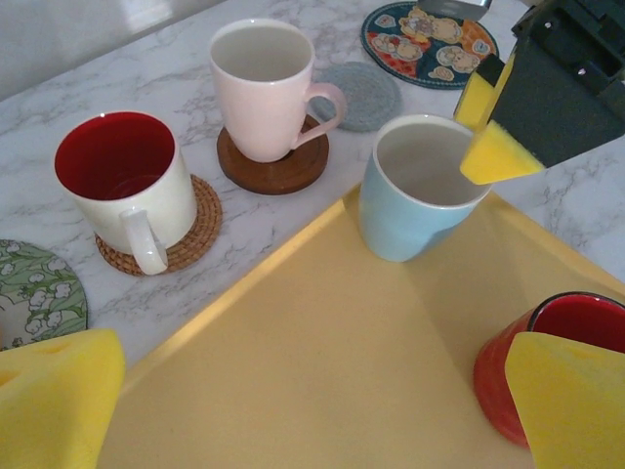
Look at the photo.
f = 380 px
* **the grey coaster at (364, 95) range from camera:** 0.43 meters
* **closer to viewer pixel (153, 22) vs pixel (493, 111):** Pixel (493, 111)
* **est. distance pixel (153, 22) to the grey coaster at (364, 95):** 0.28 meters
